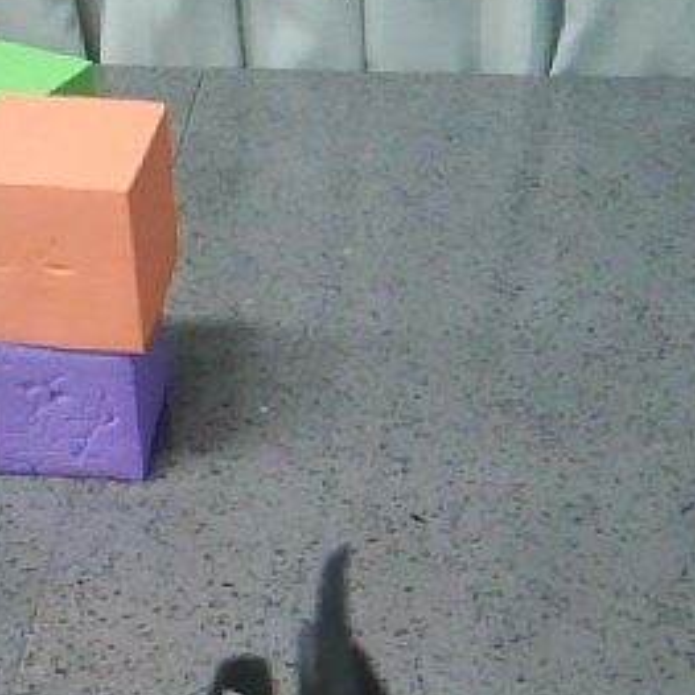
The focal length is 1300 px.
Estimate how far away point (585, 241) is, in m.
0.593
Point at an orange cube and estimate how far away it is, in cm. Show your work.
Location: (54, 181)
Opposite edges: (58, 96), (58, 344)
Apparent size = 344 - 96 = 248 px
True size ≈ 8.3 cm
Depth = focal length × true size / apparent size = 1300 × 8.3 / 248 = 43.5 cm
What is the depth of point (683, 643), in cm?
41.0
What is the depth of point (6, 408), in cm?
45.5
